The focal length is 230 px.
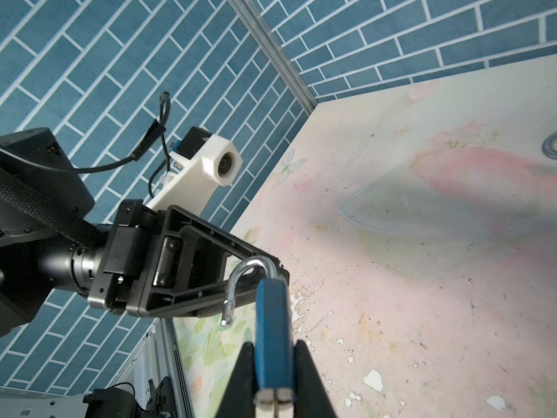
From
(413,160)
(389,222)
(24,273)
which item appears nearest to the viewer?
(24,273)

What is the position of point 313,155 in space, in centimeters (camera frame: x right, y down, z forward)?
(8.6, -12.1, 58.3)

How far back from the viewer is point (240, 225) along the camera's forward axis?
0.63m

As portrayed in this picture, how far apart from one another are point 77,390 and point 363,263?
2.575 feet

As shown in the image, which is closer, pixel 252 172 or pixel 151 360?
pixel 151 360

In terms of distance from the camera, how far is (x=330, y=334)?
12.36 inches

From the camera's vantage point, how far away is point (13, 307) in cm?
15.2

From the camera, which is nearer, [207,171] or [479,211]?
[207,171]

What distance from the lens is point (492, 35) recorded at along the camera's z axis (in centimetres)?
36.6

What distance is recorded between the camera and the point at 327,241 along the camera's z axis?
0.41 m

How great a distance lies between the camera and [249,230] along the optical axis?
590mm

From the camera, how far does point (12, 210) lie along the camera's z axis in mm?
130

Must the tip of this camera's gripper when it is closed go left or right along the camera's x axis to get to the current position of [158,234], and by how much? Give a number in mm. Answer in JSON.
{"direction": "left", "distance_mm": 69}

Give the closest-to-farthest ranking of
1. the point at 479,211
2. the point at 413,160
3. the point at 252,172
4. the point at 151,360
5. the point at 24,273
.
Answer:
the point at 24,273
the point at 479,211
the point at 413,160
the point at 151,360
the point at 252,172

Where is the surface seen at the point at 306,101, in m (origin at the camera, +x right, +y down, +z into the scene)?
(0.085, -0.304, 0.736)

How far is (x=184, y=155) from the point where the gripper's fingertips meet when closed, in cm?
14.8

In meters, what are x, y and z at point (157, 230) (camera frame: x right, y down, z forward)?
(-0.075, 0.013, 0.144)

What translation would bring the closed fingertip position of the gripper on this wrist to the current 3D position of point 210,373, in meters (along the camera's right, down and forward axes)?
(-0.121, 0.226, 0.322)

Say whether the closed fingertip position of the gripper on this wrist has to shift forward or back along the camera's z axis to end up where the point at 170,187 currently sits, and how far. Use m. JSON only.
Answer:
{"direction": "forward", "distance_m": 0.079}

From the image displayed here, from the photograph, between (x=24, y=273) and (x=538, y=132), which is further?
(x=538, y=132)

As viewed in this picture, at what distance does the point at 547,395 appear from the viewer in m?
0.18

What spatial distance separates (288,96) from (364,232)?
512mm

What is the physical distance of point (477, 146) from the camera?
0.33 metres

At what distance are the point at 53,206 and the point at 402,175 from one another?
414 millimetres

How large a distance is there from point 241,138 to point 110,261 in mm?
590

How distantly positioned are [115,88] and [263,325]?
0.62 meters

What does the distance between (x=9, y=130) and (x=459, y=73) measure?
0.83 m
